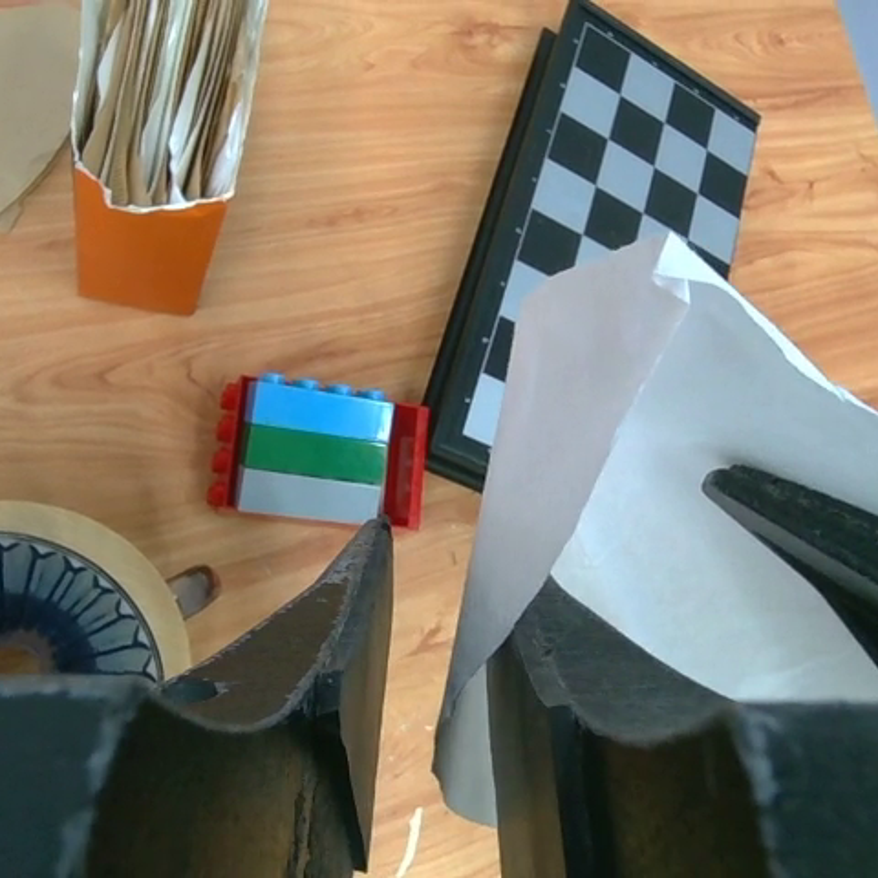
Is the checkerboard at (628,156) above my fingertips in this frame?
Yes.
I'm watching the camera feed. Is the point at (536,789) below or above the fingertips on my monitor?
Below.
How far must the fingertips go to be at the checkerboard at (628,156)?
Approximately 41.0 cm.
